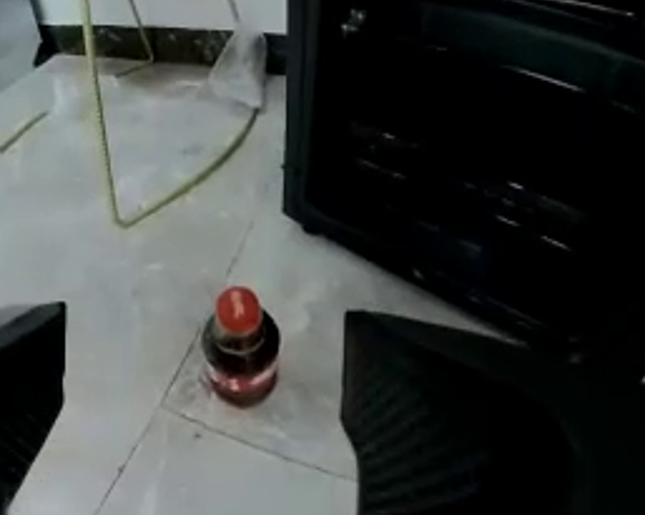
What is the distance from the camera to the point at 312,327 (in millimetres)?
432

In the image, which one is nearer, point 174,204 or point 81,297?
point 81,297

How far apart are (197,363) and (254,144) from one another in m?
0.37

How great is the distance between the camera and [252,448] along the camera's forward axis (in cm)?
35.2

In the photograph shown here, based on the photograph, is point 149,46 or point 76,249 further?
point 149,46

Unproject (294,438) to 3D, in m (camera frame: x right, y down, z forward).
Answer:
(-0.019, 0.168, 0.363)

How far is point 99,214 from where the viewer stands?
0.49 meters

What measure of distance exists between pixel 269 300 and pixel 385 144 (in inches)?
8.38

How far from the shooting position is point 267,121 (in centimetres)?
65.4

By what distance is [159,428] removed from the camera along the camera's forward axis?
0.35 meters

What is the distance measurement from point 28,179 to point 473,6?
705 mm

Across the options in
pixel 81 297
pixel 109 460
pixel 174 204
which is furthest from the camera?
pixel 174 204

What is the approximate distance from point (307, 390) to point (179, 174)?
365mm

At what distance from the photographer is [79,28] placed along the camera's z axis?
28.66 inches

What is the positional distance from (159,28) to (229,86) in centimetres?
30.2

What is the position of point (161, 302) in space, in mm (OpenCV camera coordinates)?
(-180, 60, 424)

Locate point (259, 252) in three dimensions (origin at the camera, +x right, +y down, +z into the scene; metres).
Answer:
(-0.077, -0.005, 0.484)

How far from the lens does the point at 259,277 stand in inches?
18.15

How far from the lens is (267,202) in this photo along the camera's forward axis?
0.54 m

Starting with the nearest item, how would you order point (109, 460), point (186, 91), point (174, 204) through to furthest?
point (109, 460)
point (174, 204)
point (186, 91)

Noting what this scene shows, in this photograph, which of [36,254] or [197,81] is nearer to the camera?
[36,254]

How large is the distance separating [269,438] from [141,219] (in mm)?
324

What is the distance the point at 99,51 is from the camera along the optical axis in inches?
30.73
